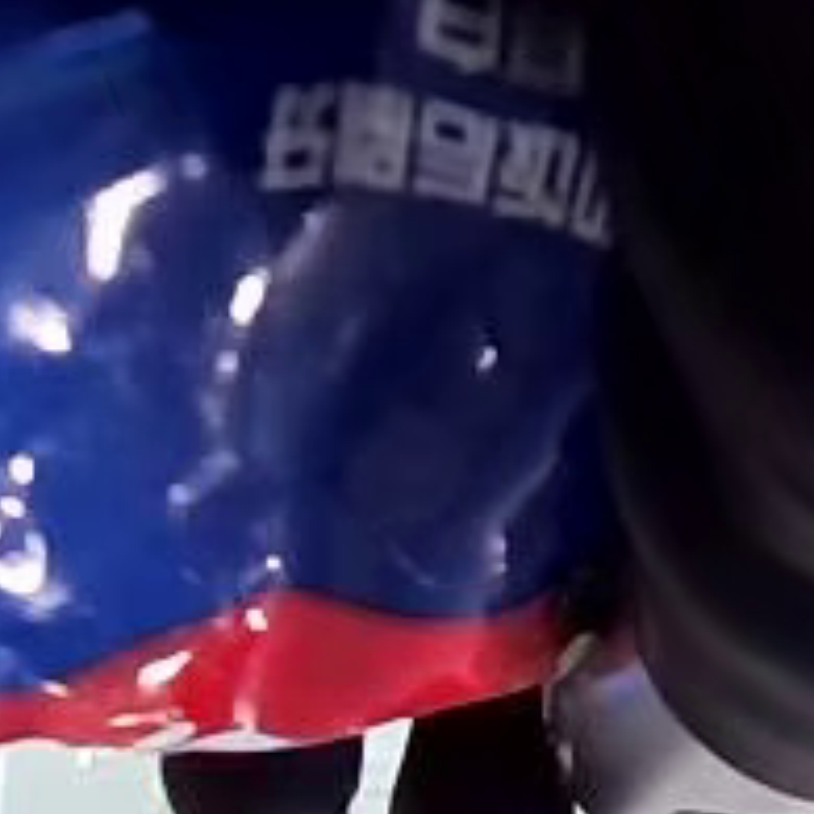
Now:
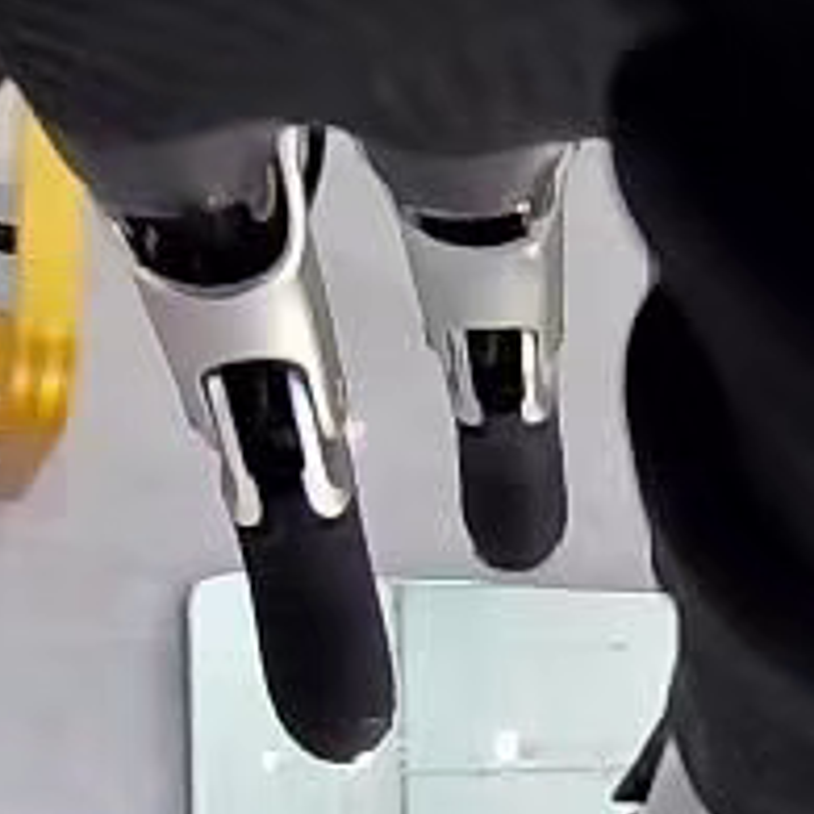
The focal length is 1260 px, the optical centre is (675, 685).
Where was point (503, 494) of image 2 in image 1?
moved
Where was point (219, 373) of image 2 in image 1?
moved
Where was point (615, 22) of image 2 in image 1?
on the gripper
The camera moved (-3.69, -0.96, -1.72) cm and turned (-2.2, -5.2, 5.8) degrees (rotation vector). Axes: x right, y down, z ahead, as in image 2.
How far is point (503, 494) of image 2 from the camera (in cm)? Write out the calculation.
Match in image 1: it moved, so can't triangulate
Depth ≈ 19.5 cm
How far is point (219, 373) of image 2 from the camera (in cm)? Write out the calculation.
Match in image 1: it moved, so can't triangulate
Depth ≈ 14.5 cm
